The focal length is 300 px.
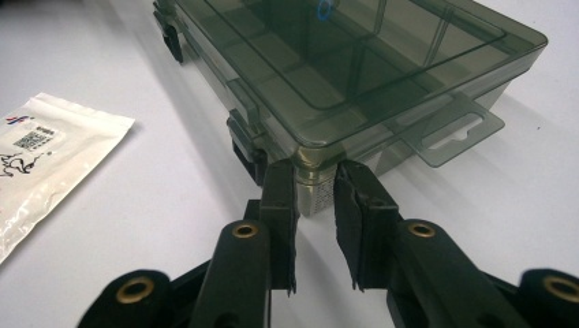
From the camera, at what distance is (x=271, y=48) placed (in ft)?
0.685

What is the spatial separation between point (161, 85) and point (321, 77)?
0.337 feet

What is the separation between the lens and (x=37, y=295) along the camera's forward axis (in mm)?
116

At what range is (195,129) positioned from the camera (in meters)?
0.167

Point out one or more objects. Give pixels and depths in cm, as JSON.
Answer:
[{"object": "box", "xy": [355, 62], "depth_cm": 19.7}, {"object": "packet", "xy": [41, 157], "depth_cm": 15.1}]

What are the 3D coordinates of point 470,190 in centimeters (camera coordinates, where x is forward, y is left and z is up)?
(14.1, -8.7, -1.3)

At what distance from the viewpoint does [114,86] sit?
190 mm

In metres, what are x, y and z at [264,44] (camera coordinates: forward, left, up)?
(0.212, 0.018, 0.085)

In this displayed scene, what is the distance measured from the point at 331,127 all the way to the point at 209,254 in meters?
0.076

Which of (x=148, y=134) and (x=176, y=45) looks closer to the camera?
(x=148, y=134)

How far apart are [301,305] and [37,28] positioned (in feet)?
0.941

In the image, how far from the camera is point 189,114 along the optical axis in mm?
174

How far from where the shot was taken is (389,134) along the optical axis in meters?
0.100

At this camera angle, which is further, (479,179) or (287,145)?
(479,179)

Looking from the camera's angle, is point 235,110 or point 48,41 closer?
point 235,110

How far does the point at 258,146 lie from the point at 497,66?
105 mm

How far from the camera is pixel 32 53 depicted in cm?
21.3

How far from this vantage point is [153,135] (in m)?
0.164
